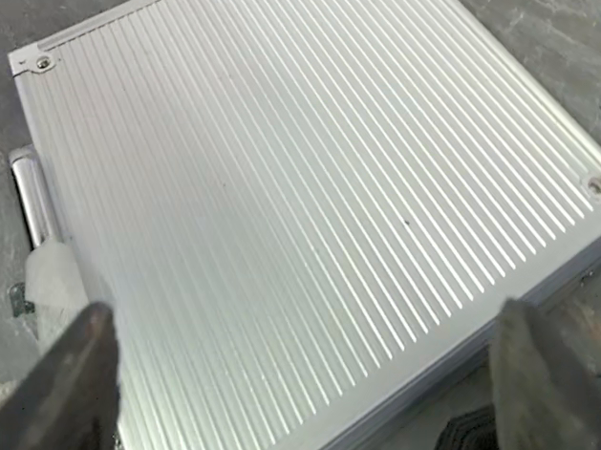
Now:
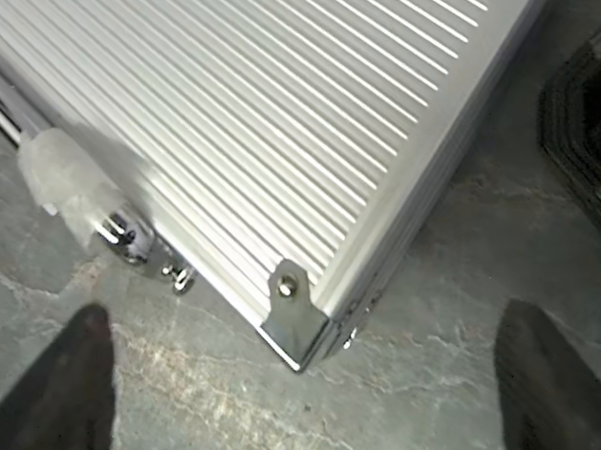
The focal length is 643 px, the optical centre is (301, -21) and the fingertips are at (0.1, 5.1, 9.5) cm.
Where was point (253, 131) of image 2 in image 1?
[211, 333]
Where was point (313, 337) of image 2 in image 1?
out of view
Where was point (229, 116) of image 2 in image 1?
[197, 311]
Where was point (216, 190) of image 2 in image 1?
[162, 367]
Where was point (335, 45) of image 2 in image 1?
[304, 299]
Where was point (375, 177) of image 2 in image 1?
[291, 423]
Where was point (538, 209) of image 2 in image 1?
out of view
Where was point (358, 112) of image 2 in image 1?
[299, 361]
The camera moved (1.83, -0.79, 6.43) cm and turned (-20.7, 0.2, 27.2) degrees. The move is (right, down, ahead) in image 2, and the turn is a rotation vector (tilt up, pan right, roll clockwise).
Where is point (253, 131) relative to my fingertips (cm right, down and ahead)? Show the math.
In image 1: (211, 333)
Lens distortion: small, but non-square pixels can throw off triangulation
Estimated depth ≈ 18.5 cm
Right of the camera ≈ -1.4 cm
Down from the camera ≈ 4.1 cm
Offset = (right, down, depth) - fingertips = (-1.4, 4.1, 18.5) - (0.1, 5.1, 9.5) = (-1.5, -1.0, 9.0) cm
Between the fingers? no
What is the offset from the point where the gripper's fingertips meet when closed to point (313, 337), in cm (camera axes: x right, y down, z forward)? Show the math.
In image 1: out of view, so can't triangulate
Estimated depth ≈ 16.4 cm
Right of the camera ≈ 0.3 cm
Down from the camera ≈ 8.5 cm
Offset = (right, down, depth) - fingertips = (0.3, 8.5, 16.4) - (0.1, 5.1, 9.5) = (0.2, 3.4, 6.9) cm
Between the fingers? no
